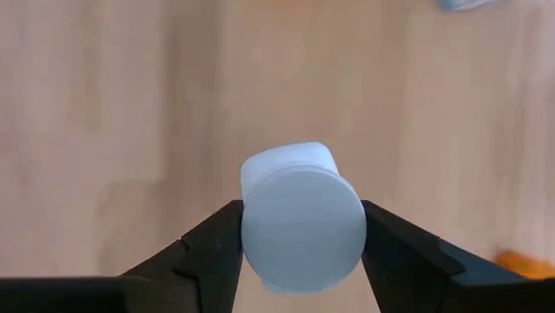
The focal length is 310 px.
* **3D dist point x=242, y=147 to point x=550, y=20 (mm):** 306
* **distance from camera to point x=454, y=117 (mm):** 225
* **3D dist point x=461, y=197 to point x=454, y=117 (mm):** 59
